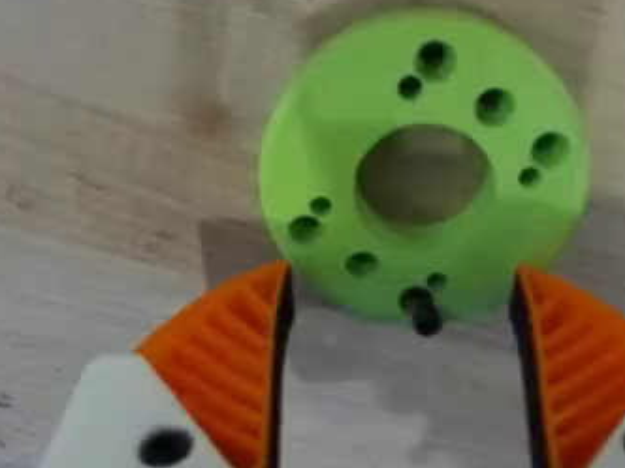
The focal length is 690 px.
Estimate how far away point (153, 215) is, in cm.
21.0
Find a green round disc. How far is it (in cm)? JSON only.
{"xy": [426, 66], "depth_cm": 17.5}
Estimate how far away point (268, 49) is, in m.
0.187
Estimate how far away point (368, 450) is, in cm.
25.8
